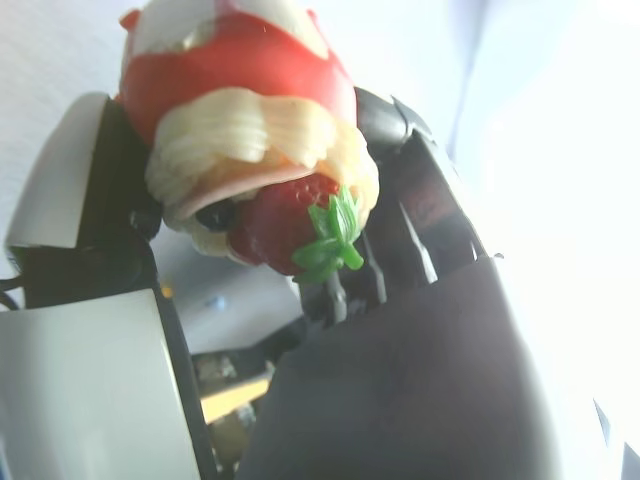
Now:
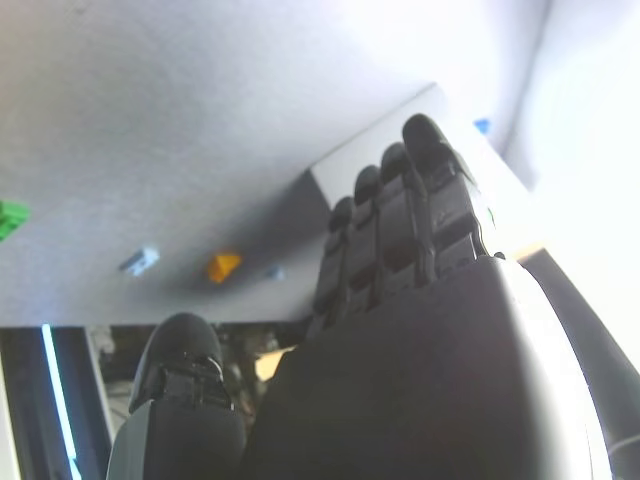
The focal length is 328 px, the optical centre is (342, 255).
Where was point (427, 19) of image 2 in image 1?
[351, 44]
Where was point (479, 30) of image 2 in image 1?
[406, 56]
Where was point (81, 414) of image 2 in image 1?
out of view
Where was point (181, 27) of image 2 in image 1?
[60, 48]
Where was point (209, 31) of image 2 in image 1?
[96, 52]
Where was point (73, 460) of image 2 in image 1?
out of view
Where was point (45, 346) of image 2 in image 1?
out of view
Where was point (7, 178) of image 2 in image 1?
out of view
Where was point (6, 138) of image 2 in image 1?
out of view
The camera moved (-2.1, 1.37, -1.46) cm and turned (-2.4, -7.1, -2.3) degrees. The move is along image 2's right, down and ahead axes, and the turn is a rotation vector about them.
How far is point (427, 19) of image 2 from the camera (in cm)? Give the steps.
In image 1: (351, 44)
Lens distortion: small
With the camera's turn undone = (351, 44) rotated by (2.4, 7.1, 2.3) degrees = (402, 22)
Shift in x = 402 - 427 = -25 px
Pixels from centre = 402 - 342 = 60 px
Depth = (focal length * move right - pixels from centre * move ahead) / shift = (328 * (-2.1) - 60 * (-1.46)) / (-25) = (-688.8 - (-87.6)) / (-25) = -601.2 / (-25) = 24.0 cm
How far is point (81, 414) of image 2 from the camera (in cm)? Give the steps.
In image 1: out of view, so can't triangulate
Estimated depth: about 54.5 cm
